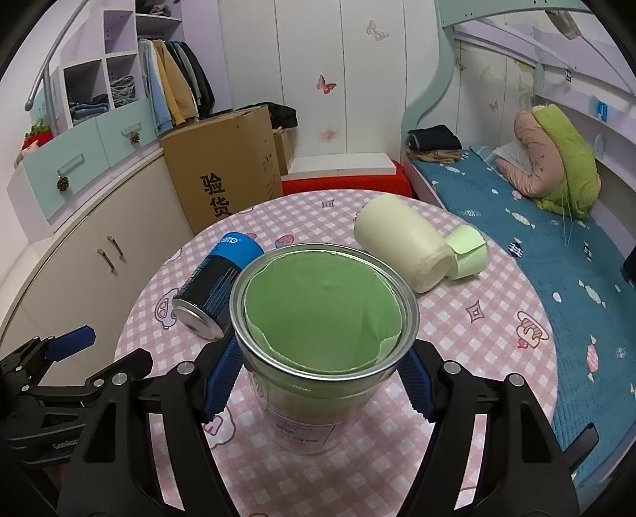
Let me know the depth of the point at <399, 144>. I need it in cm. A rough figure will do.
152 centimeters
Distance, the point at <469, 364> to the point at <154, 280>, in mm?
437 millimeters
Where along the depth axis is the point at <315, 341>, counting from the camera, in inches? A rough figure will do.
5 inches
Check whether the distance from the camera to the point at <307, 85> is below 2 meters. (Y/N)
Y
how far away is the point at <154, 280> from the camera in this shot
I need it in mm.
326 millimeters
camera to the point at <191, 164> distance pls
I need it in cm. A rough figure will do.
92 centimeters
